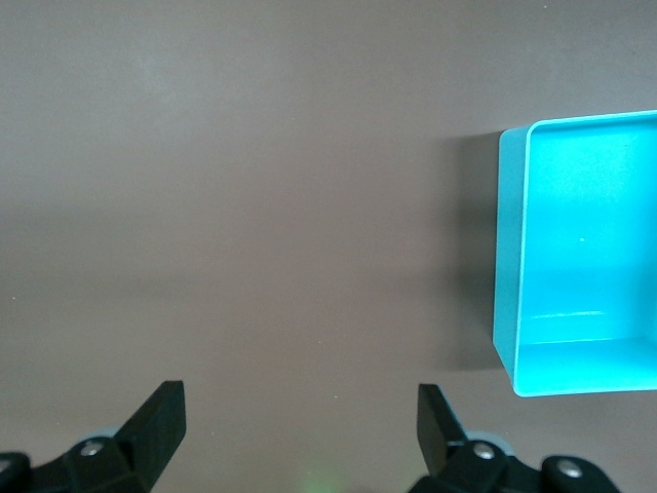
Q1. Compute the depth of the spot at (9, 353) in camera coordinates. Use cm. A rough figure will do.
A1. 60 centimetres.

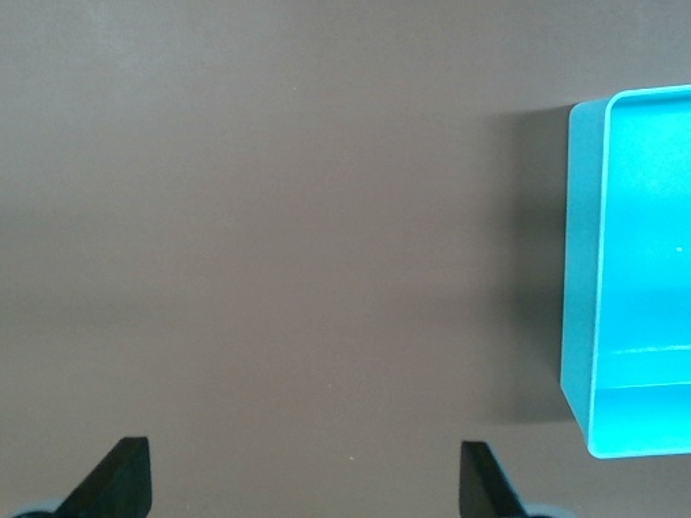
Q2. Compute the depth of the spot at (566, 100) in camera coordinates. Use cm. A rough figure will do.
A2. 49 centimetres.

